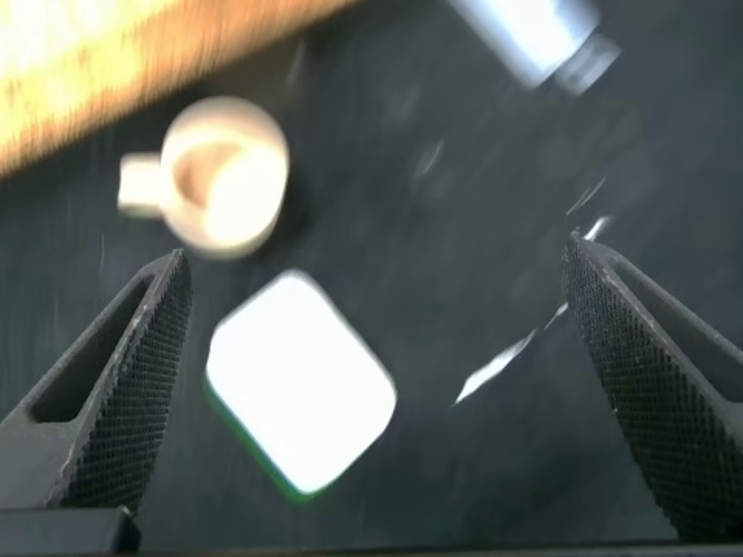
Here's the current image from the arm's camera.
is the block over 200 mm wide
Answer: no
